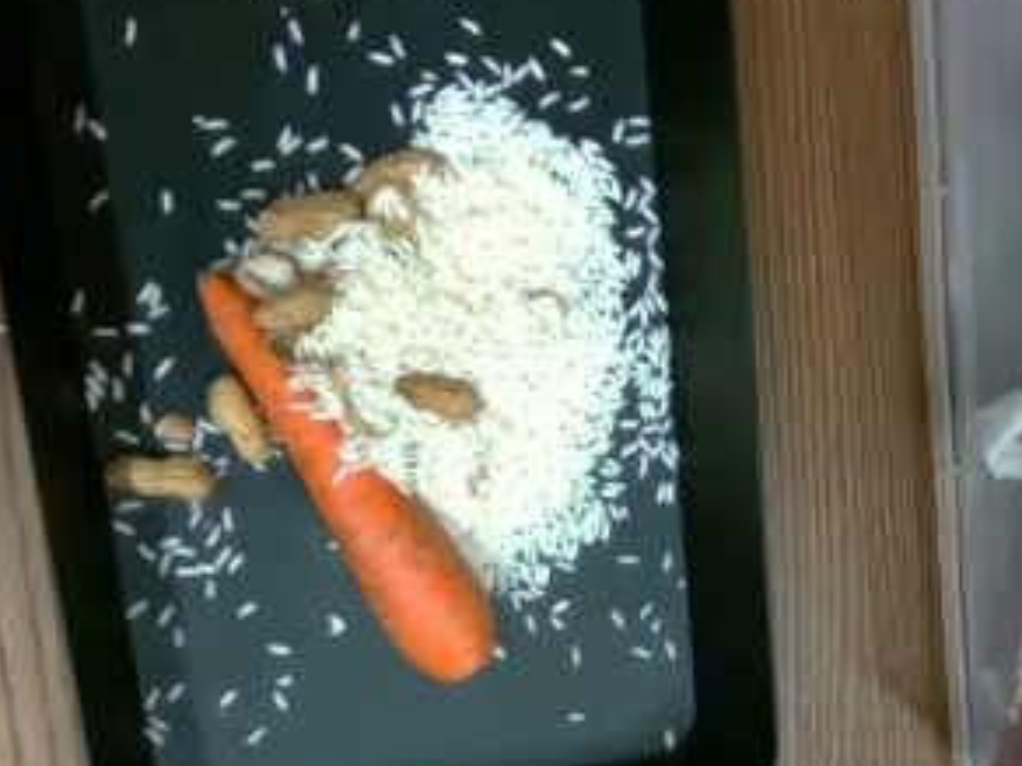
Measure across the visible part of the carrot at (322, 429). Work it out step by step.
True size: about 12.7 cm
Opposite edges: (227, 276), (475, 674)
Size in the image = sqrt((475 - 227)^2 + (674 - 276)^2) = 469 px
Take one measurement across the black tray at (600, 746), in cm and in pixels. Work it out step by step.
True size: about 20.5 cm
Opposite edges: (30, 425), (750, 375)
Size in the image = sqrt((750 - 30)^2 + (425 - 375)^2) = 722 px
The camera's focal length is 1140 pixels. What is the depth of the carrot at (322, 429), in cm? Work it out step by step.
Depth = focal length * true size / size in the image = 1140 * 12.7 / 469 = 30.9 cm
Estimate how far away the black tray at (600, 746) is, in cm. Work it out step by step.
Depth = focal length * true size / size in the image = 1140 * 20.5 / 722 = 32.4 cm
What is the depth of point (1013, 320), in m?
0.328
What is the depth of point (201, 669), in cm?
32.7
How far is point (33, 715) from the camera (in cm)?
32.2
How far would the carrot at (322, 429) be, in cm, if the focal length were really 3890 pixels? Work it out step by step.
Depth = focal length * true size / size in the image = 3890 * 12.7 / 469 = 105.3 cm
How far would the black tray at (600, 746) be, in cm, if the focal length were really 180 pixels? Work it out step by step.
Depth = focal length * true size / size in the image = 180 * 20.5 / 722 = 5.1 cm
